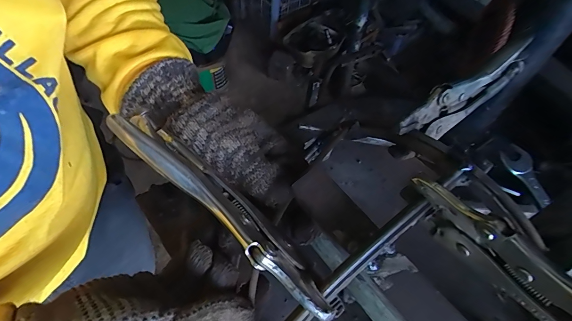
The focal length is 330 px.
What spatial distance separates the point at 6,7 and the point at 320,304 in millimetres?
243

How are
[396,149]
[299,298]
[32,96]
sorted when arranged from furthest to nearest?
[396,149]
[32,96]
[299,298]

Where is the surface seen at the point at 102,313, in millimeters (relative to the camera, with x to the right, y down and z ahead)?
(-106, 88, 190)

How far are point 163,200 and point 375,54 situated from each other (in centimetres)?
35.1

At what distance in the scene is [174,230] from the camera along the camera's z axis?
308 mm

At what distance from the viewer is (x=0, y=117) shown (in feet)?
0.630

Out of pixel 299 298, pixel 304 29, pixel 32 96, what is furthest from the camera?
pixel 304 29

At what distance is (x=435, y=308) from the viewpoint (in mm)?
192

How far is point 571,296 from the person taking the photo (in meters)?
0.150

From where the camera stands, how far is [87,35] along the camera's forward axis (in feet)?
0.882

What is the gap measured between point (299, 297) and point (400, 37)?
1.595 m

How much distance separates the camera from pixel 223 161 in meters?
0.233

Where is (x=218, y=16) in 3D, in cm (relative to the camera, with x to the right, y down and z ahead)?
(-25.6, -54.5, 125.5)

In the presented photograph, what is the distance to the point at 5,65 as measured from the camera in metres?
0.200

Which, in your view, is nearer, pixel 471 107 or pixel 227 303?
pixel 227 303

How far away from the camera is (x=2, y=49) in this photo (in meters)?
0.200

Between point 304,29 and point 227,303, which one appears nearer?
point 227,303

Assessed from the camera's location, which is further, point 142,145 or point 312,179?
point 312,179

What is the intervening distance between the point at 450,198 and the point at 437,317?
0.069 metres

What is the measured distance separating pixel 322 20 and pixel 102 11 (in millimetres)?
1504

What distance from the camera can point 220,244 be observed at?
239 mm

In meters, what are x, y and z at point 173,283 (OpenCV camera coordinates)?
(-0.084, 0.091, 0.247)

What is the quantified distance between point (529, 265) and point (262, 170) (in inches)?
6.33
